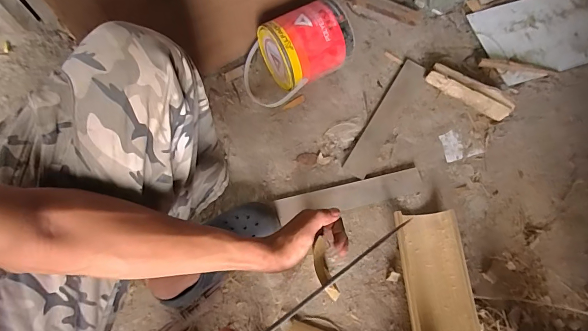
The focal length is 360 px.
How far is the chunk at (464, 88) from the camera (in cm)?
82.6
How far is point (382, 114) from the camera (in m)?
0.820
